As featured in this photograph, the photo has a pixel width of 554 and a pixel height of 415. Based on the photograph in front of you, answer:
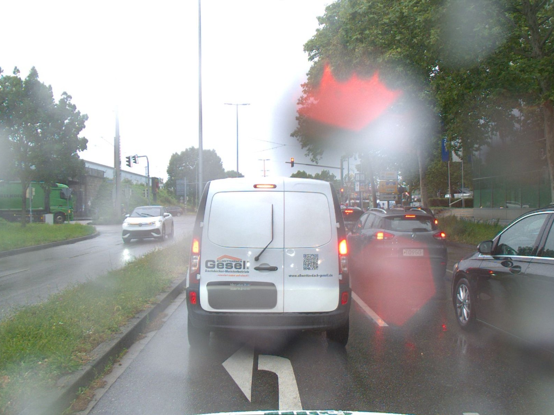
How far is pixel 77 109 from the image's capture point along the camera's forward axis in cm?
3215

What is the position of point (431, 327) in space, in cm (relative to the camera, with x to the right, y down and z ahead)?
(312, 231, 1129)

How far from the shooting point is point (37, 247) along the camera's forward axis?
23.3 metres

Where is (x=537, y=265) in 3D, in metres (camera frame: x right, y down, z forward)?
(2.51, 0.53, 5.39)

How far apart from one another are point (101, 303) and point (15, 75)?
28759 millimetres

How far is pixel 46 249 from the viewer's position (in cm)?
2305

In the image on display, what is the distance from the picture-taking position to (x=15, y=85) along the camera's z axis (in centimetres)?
3118

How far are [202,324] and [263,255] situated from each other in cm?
88

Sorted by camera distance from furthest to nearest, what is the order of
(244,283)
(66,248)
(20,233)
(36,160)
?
(36,160) → (20,233) → (66,248) → (244,283)

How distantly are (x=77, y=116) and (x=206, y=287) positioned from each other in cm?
2968

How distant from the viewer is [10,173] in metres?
30.7

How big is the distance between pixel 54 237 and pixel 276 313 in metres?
22.9

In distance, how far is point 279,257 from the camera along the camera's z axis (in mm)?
5600

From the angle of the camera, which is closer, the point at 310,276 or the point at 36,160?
the point at 310,276

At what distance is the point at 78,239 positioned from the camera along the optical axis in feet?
94.0

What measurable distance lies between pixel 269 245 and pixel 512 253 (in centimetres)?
272

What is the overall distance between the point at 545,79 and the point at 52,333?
16.0 m

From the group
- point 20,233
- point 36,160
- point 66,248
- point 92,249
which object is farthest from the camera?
point 36,160

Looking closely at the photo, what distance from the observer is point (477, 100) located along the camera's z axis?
2417 centimetres

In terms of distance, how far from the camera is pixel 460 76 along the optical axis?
21.9 m

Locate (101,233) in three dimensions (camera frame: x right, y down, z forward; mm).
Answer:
(-11169, 1595, 35576)

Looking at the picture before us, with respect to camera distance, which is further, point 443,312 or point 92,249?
point 92,249

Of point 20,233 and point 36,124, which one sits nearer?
point 20,233
